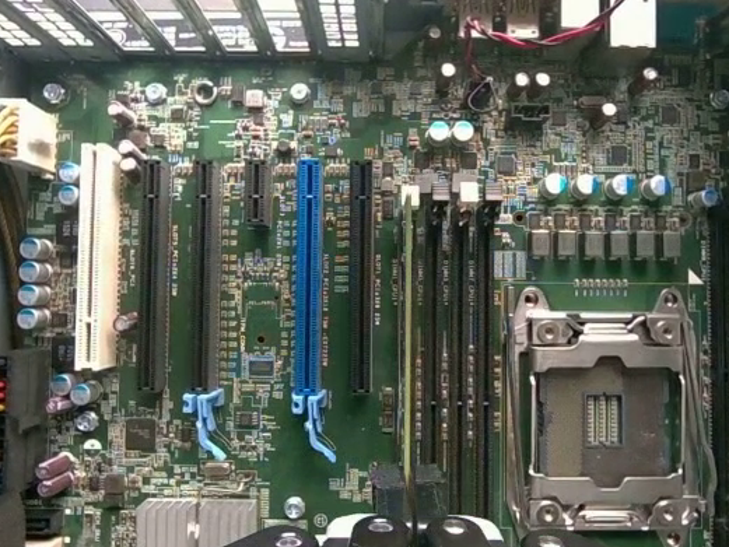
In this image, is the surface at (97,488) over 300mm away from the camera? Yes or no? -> No
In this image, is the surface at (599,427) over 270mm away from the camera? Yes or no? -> No
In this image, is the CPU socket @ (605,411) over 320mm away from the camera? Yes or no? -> No
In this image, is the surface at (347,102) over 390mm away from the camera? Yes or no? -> No
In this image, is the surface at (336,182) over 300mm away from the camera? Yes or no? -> No
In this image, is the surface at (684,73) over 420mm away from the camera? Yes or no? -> No
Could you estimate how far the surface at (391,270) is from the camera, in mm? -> 223
